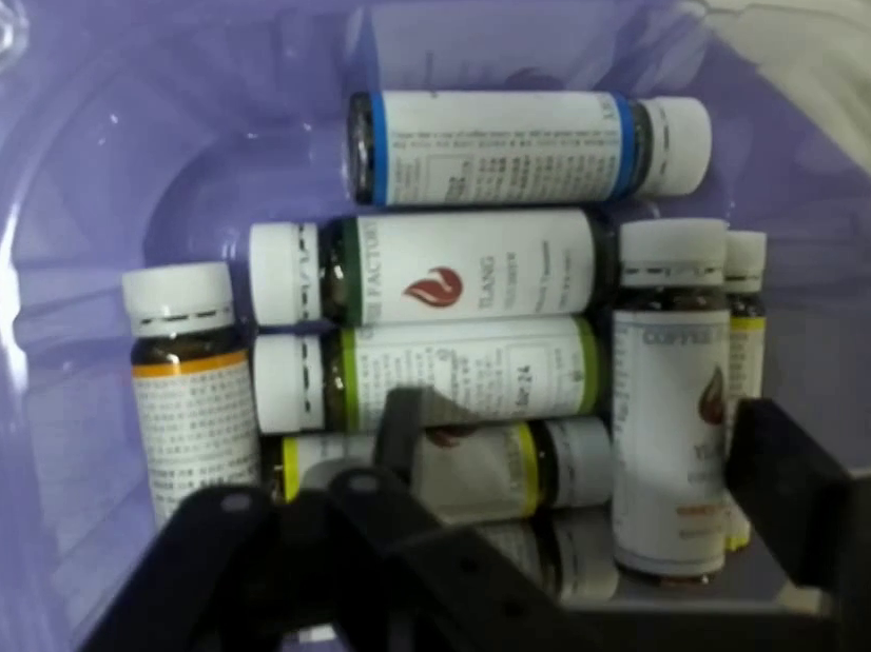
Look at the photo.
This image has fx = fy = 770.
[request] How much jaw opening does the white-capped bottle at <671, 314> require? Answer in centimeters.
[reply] about 2.4 cm
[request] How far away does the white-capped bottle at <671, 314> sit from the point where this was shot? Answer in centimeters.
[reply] about 16.5 cm
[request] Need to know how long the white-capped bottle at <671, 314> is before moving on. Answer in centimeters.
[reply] about 7.9 cm
